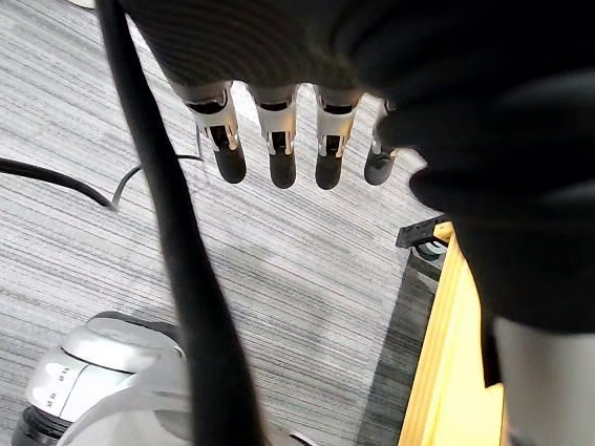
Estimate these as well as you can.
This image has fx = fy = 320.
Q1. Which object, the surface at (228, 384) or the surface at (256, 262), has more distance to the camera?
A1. the surface at (256, 262)

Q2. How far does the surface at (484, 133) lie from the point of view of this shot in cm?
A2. approximately 5.7 centimeters

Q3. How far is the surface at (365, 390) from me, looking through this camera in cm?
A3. approximately 66.1 centimeters

